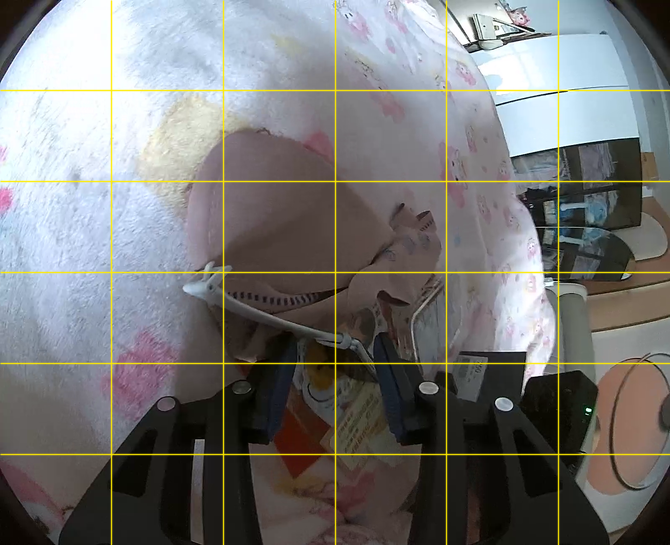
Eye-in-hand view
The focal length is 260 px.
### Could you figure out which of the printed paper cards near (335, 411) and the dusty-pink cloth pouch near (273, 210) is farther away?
Farther: the printed paper cards

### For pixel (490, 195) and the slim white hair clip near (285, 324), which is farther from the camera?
Pixel (490, 195), it's more distant.

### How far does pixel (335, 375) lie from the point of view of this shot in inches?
Somewhere near 5.0 in.

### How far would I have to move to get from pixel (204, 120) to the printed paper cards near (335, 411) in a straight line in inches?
That's roughly 5.8 in.

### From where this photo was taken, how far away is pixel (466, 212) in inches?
12.0 in from the camera.

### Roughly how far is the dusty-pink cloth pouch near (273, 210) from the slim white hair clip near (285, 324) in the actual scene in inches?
Straight line: 1.7 in.

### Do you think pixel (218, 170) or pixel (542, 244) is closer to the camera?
It looks like pixel (218, 170) is nearer.

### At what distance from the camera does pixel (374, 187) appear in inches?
The depth is 5.8 in.

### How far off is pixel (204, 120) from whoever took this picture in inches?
The depth is 2.6 in.

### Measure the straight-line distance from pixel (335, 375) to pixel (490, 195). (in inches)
The distance is about 28.2 in.

